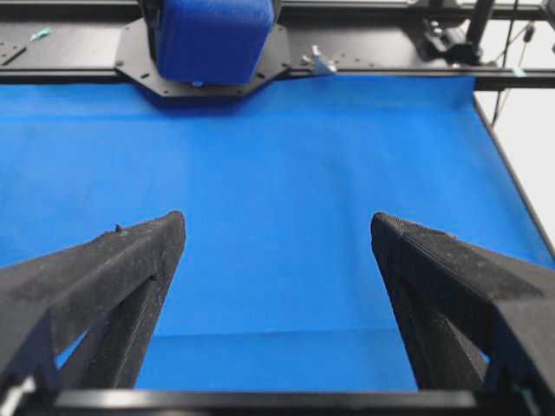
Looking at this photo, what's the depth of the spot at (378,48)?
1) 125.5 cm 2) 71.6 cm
2
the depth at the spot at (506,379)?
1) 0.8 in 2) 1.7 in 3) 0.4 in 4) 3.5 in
4
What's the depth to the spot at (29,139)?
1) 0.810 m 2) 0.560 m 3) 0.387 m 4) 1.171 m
2
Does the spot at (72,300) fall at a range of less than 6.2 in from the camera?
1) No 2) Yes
2
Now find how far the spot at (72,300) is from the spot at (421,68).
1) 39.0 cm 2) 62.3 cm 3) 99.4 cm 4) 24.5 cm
2
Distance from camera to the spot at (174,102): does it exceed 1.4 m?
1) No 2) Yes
1
